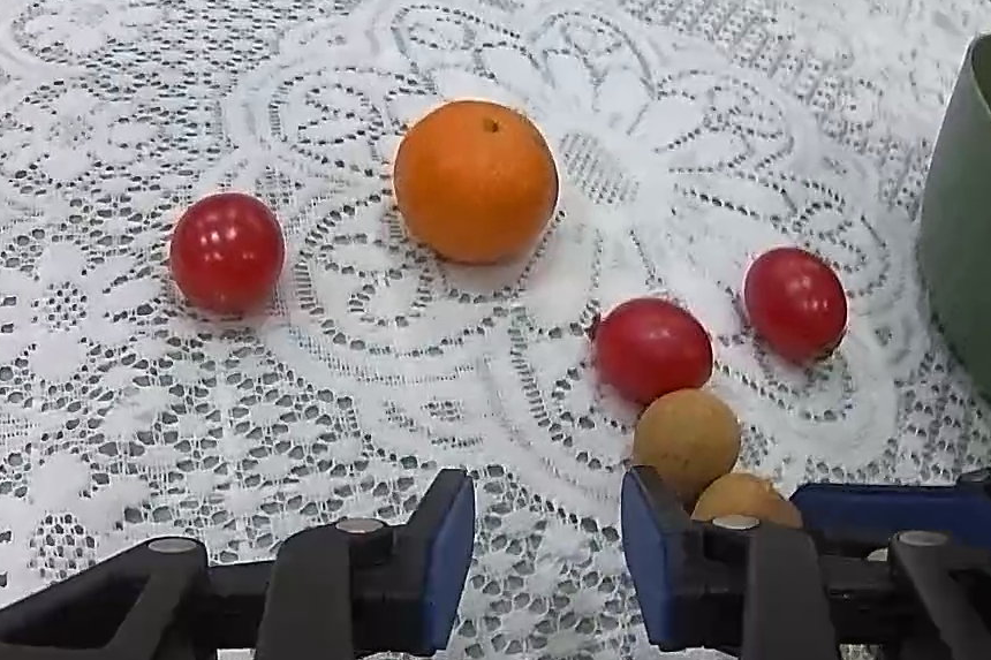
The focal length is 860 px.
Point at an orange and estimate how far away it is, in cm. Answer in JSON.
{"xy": [474, 173], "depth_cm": 23.0}
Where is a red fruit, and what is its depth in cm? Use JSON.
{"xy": [224, 245], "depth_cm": 20.2}
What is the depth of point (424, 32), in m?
0.336
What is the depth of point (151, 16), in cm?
29.9
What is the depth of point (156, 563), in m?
0.091
